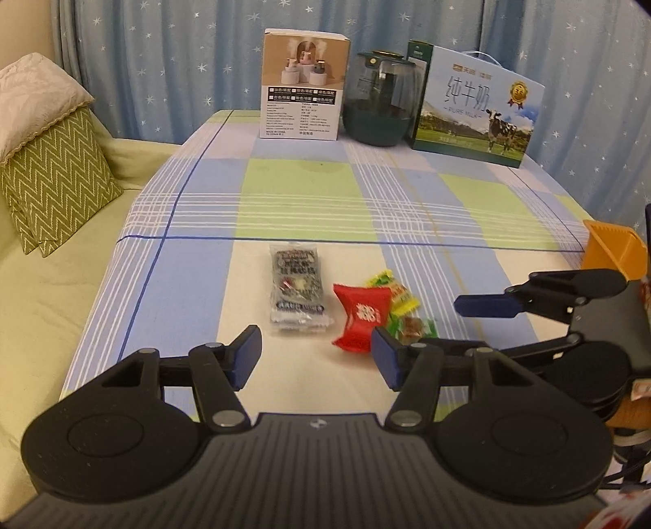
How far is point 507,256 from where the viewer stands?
0.325 m

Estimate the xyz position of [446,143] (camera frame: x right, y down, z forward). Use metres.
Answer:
(0.244, -0.215, 0.512)

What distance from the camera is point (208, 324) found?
226 mm

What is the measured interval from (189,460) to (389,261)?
27.2 centimetres

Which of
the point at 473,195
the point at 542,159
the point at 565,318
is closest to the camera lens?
the point at 565,318

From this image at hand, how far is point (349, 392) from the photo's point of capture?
0.198m

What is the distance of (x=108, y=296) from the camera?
23.0 cm

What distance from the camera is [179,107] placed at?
91.3 centimetres

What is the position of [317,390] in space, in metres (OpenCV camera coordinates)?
(-0.001, 0.092, 0.198)

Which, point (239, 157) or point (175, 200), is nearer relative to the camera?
point (175, 200)

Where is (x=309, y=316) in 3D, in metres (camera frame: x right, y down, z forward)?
(-0.006, 0.043, 0.221)

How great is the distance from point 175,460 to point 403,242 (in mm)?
307

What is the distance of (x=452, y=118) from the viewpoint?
1.576 ft

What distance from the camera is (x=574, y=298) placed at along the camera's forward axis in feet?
0.490

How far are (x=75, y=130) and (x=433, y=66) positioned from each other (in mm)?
1031

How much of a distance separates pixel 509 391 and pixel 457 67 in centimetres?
54.2

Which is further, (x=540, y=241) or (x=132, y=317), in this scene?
(x=540, y=241)

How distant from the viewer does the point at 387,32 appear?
2.083ft

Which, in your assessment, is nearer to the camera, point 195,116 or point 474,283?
point 474,283

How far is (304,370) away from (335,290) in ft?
0.222

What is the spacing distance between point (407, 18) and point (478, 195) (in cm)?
56.6

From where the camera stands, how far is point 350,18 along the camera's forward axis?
595 mm

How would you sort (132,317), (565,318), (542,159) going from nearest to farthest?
(565,318) < (132,317) < (542,159)
